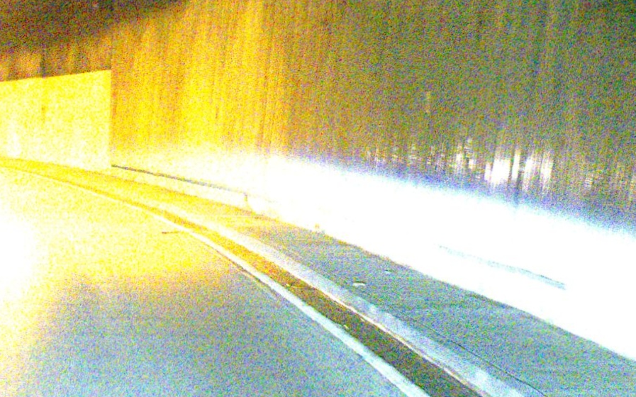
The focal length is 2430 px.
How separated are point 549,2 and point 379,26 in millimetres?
9260

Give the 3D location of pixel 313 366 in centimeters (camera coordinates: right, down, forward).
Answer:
(-3, 109, 1585)

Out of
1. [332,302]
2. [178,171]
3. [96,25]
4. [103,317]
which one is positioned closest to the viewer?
[103,317]

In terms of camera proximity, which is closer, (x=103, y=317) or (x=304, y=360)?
(x=304, y=360)

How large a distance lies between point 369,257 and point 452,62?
4.41 m

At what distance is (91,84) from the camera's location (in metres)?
69.8

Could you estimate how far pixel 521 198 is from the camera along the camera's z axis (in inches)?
726

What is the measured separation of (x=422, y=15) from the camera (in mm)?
23995

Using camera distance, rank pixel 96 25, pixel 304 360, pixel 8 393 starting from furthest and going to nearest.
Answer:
1. pixel 96 25
2. pixel 304 360
3. pixel 8 393

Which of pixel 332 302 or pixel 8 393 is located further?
pixel 332 302

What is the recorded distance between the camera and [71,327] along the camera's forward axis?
1840cm

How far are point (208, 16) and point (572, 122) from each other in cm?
3034

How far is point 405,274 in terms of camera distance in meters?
23.6

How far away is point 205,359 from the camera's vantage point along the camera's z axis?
16.1 m

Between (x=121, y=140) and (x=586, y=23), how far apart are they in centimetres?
4611

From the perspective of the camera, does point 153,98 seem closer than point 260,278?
No

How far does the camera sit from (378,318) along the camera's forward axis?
19.3 meters

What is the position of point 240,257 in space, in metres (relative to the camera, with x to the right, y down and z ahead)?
(-0.89, 0.67, 27.88)

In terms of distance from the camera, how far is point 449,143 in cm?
2204

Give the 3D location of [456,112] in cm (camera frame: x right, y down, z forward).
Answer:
(124, -77, 2179)

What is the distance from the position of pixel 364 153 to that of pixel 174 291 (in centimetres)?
581

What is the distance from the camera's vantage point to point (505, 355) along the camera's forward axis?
15.5 m

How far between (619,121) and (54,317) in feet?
19.1
